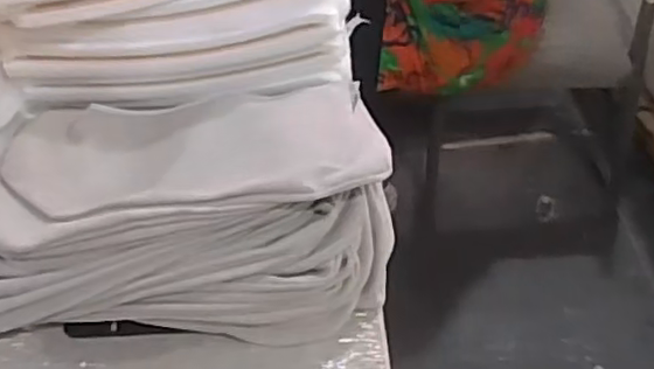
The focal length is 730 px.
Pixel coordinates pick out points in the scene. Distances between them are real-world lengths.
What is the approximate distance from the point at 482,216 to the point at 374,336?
110.9 cm

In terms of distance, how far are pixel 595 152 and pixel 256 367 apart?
4.838 ft

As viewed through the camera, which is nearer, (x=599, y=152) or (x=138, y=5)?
(x=138, y=5)

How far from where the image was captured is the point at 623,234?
1.795 metres

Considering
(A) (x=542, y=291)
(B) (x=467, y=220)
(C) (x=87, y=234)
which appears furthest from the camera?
(B) (x=467, y=220)

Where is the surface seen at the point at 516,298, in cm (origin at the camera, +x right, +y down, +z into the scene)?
(43.7, 26.2, 168.2)

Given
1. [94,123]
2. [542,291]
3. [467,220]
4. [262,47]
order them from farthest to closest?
1. [467,220]
2. [542,291]
3. [262,47]
4. [94,123]

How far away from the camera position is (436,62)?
5.063 ft

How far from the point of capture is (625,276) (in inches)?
67.65

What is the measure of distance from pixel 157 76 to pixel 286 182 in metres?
0.366

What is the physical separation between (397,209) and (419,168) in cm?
12.5

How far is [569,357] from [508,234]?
365 mm

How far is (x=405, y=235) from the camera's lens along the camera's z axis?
194.7 cm

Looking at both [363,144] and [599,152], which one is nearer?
[363,144]

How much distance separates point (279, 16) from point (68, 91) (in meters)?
0.318

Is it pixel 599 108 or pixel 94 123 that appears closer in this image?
pixel 94 123

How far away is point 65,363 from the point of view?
845 millimetres

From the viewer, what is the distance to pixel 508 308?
1666mm

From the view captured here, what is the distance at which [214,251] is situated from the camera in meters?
0.776

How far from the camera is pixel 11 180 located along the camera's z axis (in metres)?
0.811

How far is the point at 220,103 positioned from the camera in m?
0.942

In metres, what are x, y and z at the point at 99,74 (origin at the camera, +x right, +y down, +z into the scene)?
(-0.320, -0.155, 1.026)

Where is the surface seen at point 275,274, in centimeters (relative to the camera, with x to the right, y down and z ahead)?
(-5.5, 9.7, 77.8)
